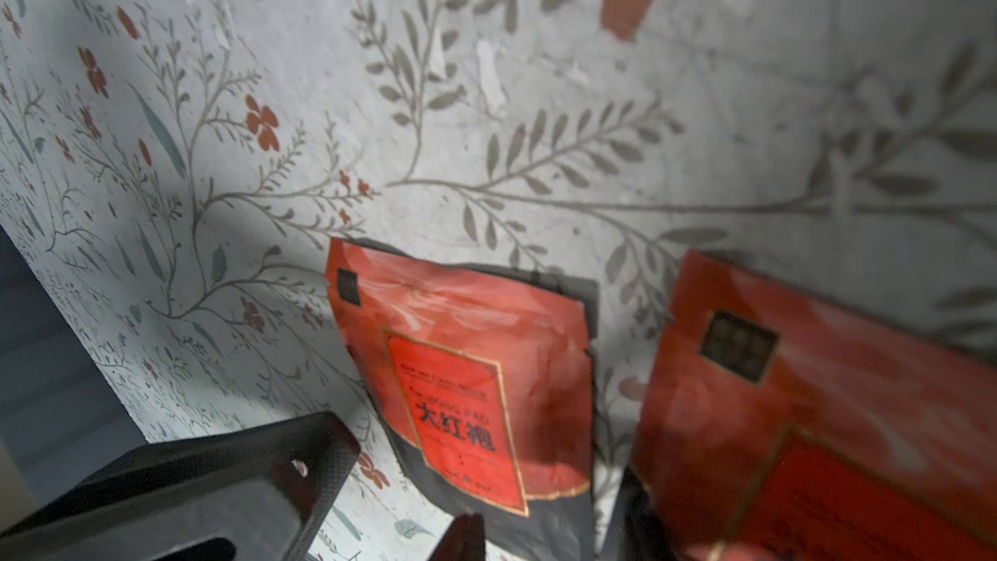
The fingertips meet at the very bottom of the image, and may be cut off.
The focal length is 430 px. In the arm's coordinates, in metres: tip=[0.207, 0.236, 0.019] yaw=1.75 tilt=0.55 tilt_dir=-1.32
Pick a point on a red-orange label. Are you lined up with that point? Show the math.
Red-orange label: at (451, 386)
Spot straight below the gripper: (581, 500)
Error right in the picture ≈ -0.036 m
Error up in the picture ≈ 0.019 m
Picture right, in the arm's axes = (cos(yaw), sin(yaw)) = (cos(1.75), sin(1.75)) = (-0.178, 0.984)
Picture up, in the arm's axes = (-sin(yaw), cos(yaw)) = (-0.984, -0.178)
Move = error right * picture right + error up * picture up = -0.036 * (-0.178, 0.984) + 0.019 * (-0.984, -0.178) = (-0.012, -0.039) m
Goal = tip + move = (0.207, 0.236) + (-0.012, -0.039) = (0.195, 0.197) m
Length of the move = sqrt((-0.012)^2 + (-0.039)^2) = 0.041 m
Lined up (within 0.02 m)? 0.041 >= 0.02, so no
